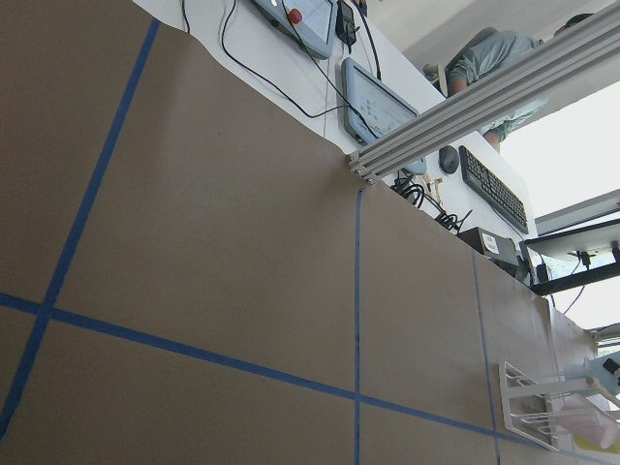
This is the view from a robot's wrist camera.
Q1. farther from camera: point (447,137) or point (590,426)?
A1. Point (590,426).

Q2. What's the distance from my viewpoint to point (486,322), in centimeters? A rough figure will do.
A2. Roughly 97 cm.

Q3. Would point (101,340) be farther from the viewpoint than point (266,448)?
A3. No

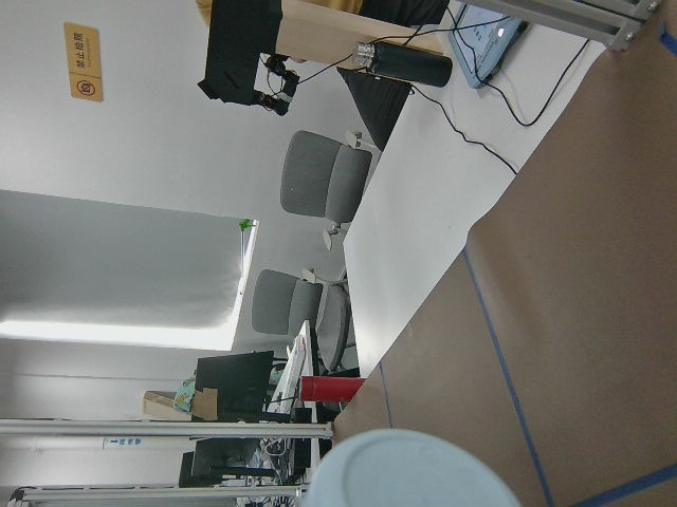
Q4. farther from camera: point (270,312) or point (560,90)?
A4. Point (270,312).

Q5. What's the distance from my viewpoint to point (88,86), in centimeters? A rough figure will do.
A5. Roughly 256 cm.

Q6. Would point (290,199) be farther from the viewpoint than point (361,265)?
A6. Yes

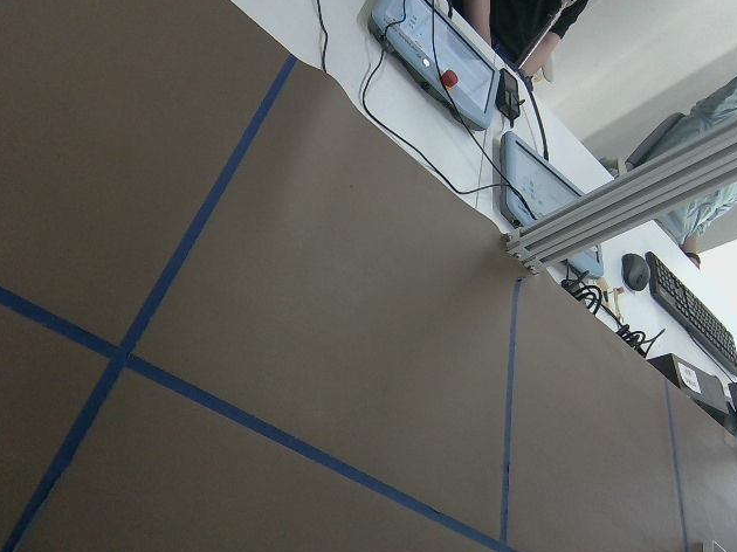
Q7. farther from camera: point (714,323) or point (562,345)?
A7. Point (714,323).

Q8. What's the distance from my viewpoint to point (667,470), in centimeters? A rough figure will do.
A8. Roughly 81 cm.

Q9. Would point (584,98) be farther from the viewpoint than point (291,216)?
A9. Yes

